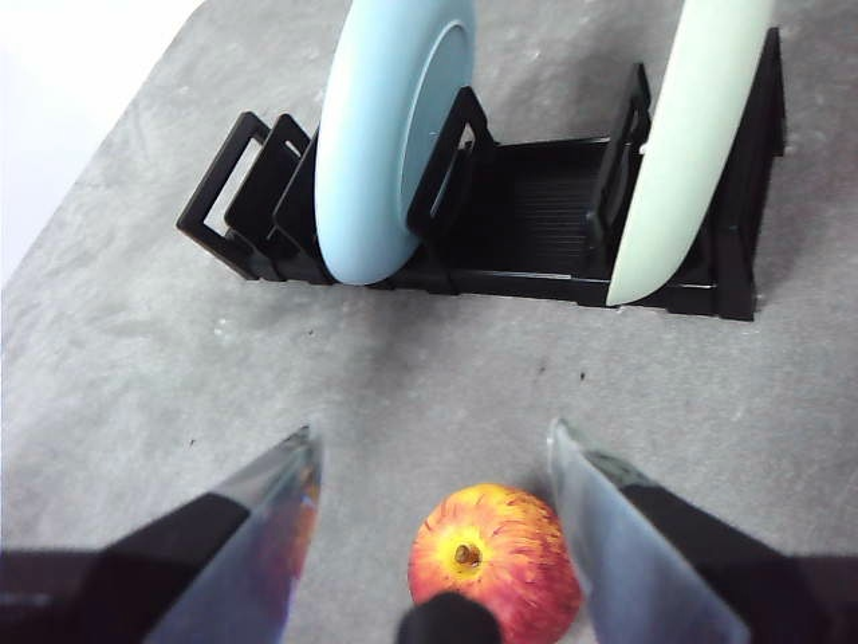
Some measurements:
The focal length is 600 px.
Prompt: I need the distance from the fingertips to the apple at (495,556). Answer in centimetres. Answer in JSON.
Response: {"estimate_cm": 13}

